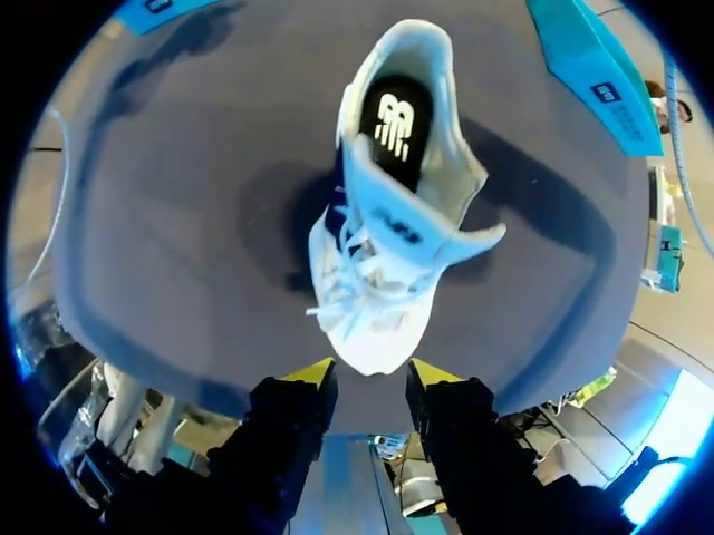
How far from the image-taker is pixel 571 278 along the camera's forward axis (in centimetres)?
29.0

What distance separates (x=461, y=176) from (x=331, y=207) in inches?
3.64

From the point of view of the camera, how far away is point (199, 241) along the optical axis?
19.7cm

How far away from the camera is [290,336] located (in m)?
0.24

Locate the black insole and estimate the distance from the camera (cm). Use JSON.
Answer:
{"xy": [396, 127], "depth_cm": 16.5}

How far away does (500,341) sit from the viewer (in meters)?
0.29

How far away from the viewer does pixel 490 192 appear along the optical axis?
0.23m

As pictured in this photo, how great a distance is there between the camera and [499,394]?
1.047 feet

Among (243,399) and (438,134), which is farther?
(243,399)

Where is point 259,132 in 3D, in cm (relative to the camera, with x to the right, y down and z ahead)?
(-11.3, -14.1, 18.2)

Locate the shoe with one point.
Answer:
[385,223]

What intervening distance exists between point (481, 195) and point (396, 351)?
18.8cm

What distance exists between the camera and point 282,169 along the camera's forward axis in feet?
0.65

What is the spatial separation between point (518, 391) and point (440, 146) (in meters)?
0.42

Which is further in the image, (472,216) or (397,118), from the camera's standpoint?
(472,216)

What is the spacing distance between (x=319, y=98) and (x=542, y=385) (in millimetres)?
590

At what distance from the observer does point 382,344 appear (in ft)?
0.61

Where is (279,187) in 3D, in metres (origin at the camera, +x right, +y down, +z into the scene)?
(-0.089, -0.082, 0.200)

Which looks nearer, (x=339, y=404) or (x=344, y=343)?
(x=344, y=343)
